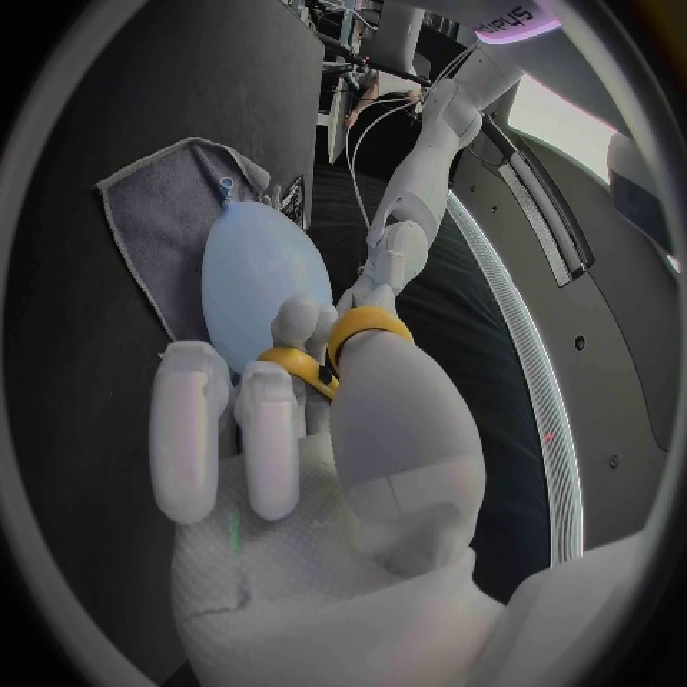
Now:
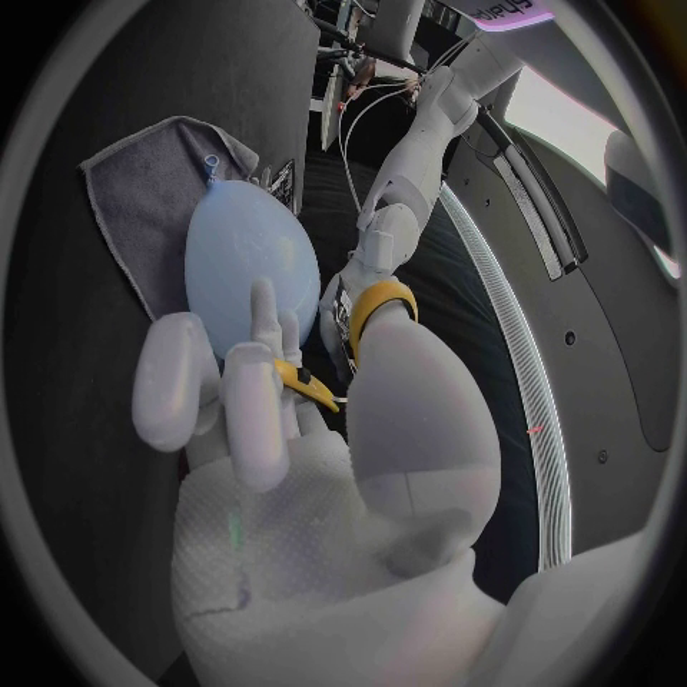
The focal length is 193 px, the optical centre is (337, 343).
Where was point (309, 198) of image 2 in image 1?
[318, 211]
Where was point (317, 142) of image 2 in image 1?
[324, 155]
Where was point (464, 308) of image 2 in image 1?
[473, 317]
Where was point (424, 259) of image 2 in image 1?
[432, 269]
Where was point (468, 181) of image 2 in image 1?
[474, 188]
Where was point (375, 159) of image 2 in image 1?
[381, 170]
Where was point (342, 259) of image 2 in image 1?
[353, 273]
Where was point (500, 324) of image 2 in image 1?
[509, 331]
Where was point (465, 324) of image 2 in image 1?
[475, 332]
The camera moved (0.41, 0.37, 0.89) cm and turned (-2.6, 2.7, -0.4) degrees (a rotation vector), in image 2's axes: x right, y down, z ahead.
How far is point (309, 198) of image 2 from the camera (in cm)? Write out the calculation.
Match in image 1: (318, 211)
Lens distortion: too large to triangulate
Depth ≈ 142.4 cm
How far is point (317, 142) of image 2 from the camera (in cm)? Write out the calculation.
Match in image 1: (324, 155)
Lens distortion: small
Without the rotation = (324, 155) rotated by (2.6, -2.7, 0.4) degrees = (315, 136)
Parallax in y = 136 - 142 = -6 px, too small to triangulate
Depth ≈ 195.7 cm
